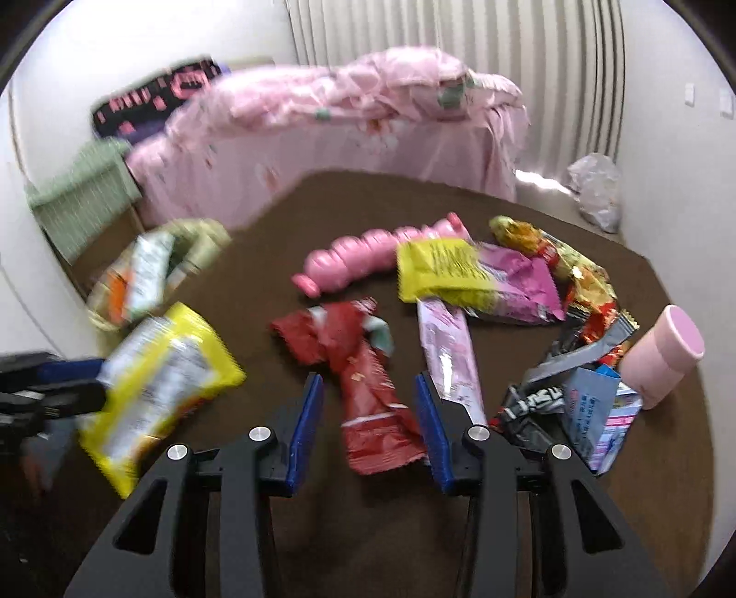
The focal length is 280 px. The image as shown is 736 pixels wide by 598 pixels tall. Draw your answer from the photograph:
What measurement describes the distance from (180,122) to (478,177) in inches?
37.17

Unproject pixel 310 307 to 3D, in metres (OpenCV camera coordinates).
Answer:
(-0.041, -0.001, 0.198)

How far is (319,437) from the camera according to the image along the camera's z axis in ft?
0.441

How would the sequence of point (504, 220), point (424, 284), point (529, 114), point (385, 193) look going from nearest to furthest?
1. point (424, 284)
2. point (504, 220)
3. point (385, 193)
4. point (529, 114)

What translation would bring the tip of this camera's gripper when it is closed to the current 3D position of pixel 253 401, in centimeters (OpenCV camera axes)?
(-6.7, 1.6, 1.7)

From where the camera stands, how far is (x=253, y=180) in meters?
0.645

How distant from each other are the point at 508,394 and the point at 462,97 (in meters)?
0.373

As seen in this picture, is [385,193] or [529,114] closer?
[385,193]

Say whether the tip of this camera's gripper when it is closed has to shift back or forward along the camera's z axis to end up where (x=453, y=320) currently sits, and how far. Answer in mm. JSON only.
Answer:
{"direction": "forward", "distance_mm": 42}

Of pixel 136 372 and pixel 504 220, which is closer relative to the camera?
pixel 136 372

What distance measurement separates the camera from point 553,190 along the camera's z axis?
1.553m

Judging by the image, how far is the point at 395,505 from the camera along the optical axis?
11.0 centimetres

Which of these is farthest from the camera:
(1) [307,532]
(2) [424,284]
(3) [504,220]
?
(3) [504,220]

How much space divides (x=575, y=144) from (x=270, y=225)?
215.8 centimetres

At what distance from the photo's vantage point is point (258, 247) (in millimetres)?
250

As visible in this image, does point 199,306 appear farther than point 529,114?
No

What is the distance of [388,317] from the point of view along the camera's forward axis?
7.53 inches

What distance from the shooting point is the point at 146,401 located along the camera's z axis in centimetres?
12.1

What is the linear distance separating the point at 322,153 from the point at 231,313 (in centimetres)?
43.3

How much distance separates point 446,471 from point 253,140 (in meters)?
0.723

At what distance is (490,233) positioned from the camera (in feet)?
0.889

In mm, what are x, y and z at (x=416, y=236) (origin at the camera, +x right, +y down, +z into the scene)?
(37, -57, 216)

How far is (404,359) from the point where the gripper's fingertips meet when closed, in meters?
0.045

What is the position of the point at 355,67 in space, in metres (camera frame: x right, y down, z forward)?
(-0.025, -0.449, 0.387)

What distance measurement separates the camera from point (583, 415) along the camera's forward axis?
112 mm

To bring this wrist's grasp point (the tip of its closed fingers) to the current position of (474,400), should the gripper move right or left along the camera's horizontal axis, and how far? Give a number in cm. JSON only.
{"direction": "right", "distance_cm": 5.3}

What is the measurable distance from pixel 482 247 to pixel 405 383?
0.123 m
